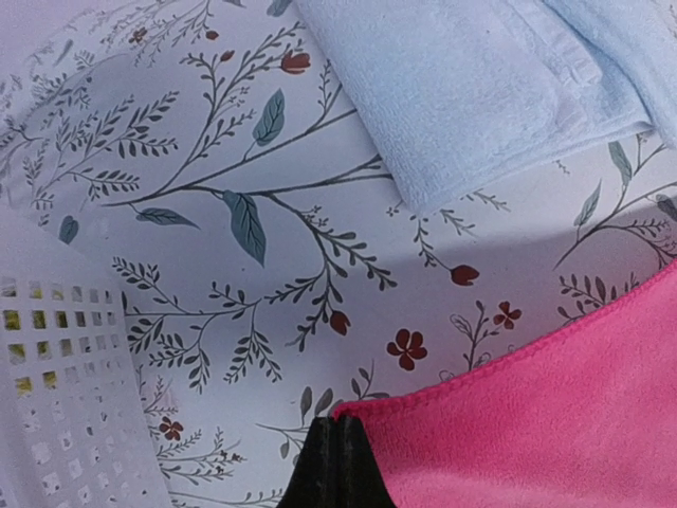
Q1. Give me the depth of the spot at [495, 380]. I need it in millimetres. Just the number.
A1. 127

Q2. how far away is the spot at [216, 255] from the camera in this shot
I need it in millimetres. Just the number.
A2. 165

Q3. The spot at [308, 405]: less than 80 millimetres from camera?
A3. No

Q4. Please give distance of the spot at [216, 255] from the spot at [261, 280]. I need it in millimetres. Just the number.
A4. 26

